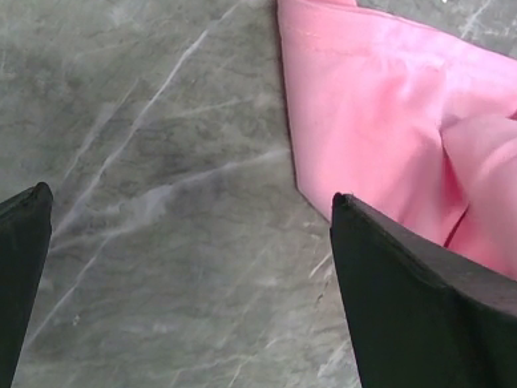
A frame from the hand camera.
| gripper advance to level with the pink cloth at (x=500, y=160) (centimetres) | 6.6 |
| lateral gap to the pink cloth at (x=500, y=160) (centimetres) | 14.0 right |
